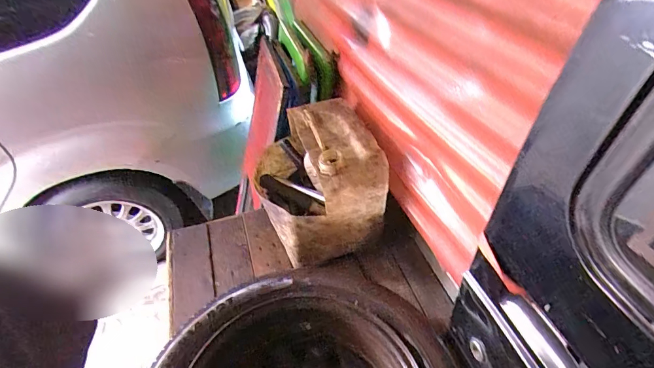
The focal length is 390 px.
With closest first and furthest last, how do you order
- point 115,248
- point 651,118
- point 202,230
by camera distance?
point 651,118
point 202,230
point 115,248

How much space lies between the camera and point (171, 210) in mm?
1723

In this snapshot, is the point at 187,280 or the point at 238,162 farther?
the point at 238,162

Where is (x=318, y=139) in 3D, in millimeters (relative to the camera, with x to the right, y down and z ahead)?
(-19, -104, 932)

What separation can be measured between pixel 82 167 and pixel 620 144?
64.34 inches

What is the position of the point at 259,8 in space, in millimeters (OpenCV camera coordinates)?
(-439, -1149, 2581)

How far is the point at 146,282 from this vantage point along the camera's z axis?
172.4 centimetres

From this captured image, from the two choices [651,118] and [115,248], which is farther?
[115,248]

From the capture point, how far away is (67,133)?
1.43 m

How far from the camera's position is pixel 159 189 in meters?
1.66

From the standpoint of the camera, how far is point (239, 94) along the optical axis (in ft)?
5.26

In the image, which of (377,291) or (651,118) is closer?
(651,118)

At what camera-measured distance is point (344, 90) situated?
0.93 metres

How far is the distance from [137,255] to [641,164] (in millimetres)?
1760

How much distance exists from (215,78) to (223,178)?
0.47m

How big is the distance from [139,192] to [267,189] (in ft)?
2.85

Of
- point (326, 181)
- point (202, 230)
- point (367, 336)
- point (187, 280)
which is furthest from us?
point (202, 230)

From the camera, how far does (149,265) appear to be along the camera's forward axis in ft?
5.61

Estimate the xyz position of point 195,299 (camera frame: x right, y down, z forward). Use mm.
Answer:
(-303, 267, 911)

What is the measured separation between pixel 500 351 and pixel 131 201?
1.51 metres

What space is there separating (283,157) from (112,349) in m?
1.26

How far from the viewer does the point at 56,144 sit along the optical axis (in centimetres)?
142.2

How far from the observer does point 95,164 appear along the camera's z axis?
1.47 meters
